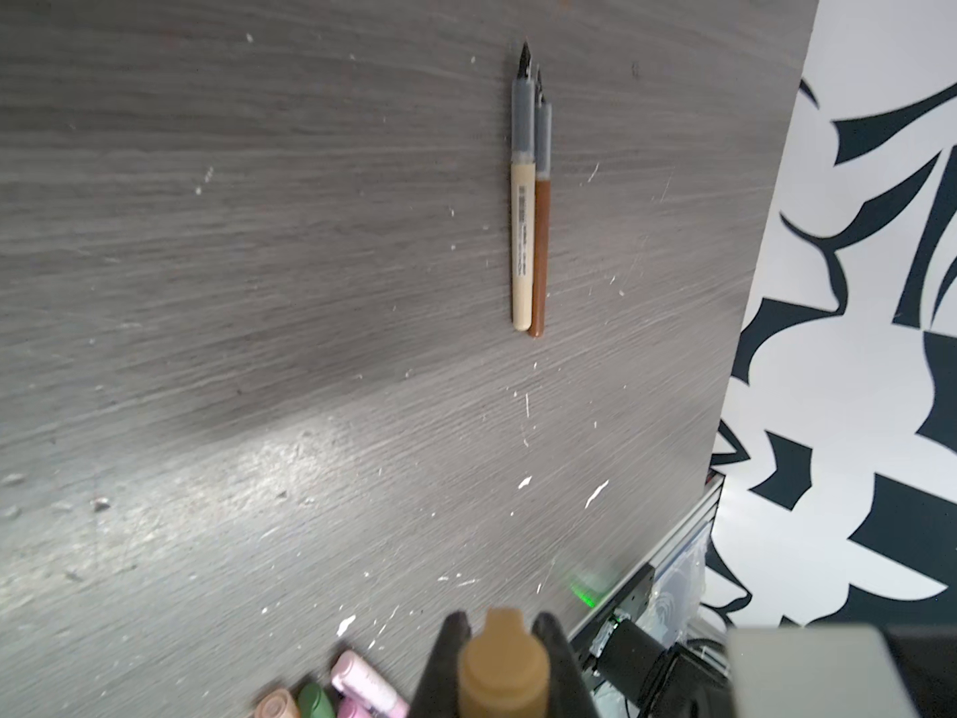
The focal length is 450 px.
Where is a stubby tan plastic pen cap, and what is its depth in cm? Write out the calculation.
Position in the image: (505, 656)
Edges: (459, 706), (547, 706)
Size in the image = 547 − 459 = 88 px
Physical size ≈ 1.3 cm
Distance from the camera = focal length × physical size / size in the image = 450 × 1.3 / 88 = 6.6 cm
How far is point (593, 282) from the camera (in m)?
0.299
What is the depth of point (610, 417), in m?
0.373
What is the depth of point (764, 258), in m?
0.566
